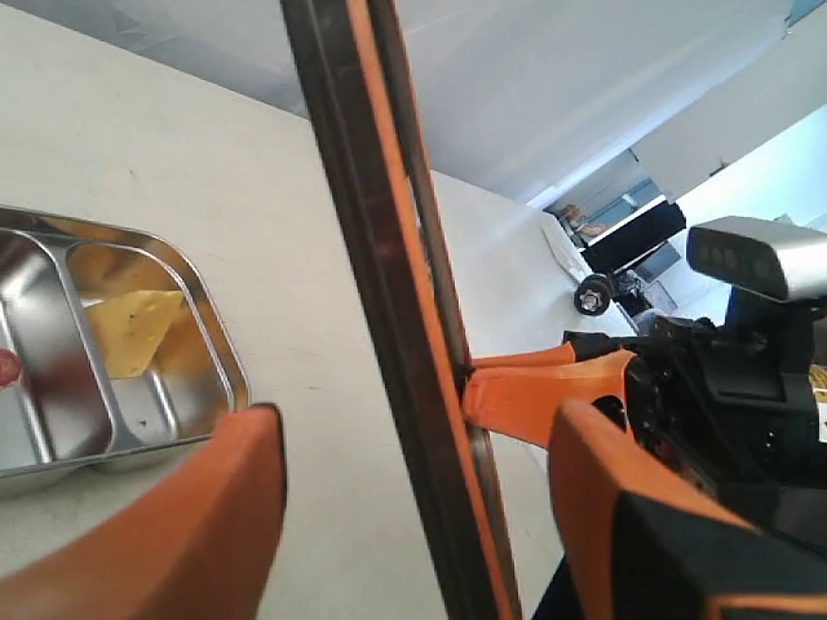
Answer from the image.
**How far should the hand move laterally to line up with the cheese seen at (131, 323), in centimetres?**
left by 17.6

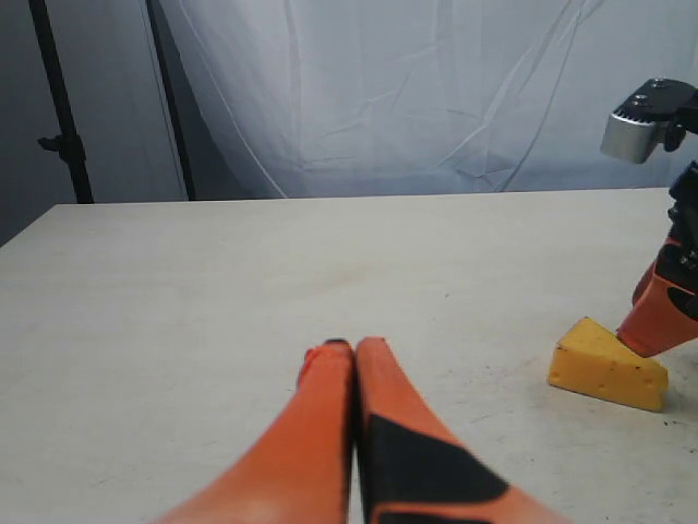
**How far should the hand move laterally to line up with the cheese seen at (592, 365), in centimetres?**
right by 16.0

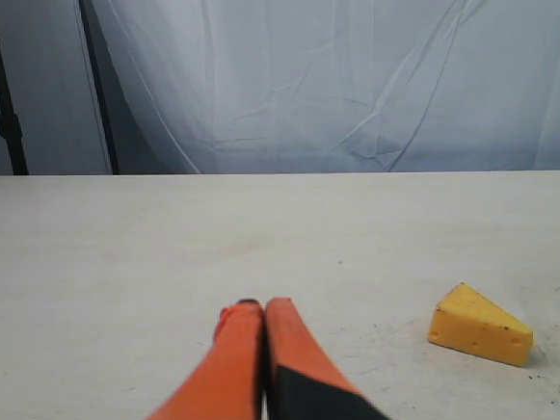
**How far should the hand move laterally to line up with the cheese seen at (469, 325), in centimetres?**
right by 15.7

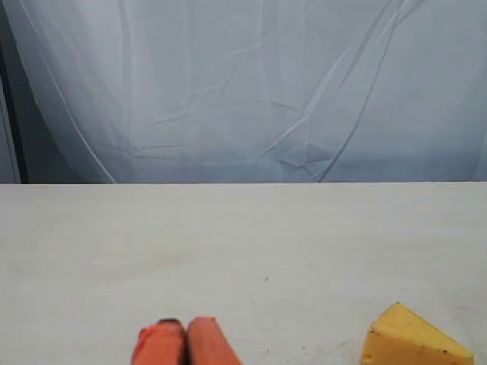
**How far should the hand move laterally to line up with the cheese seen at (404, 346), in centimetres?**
right by 15.5

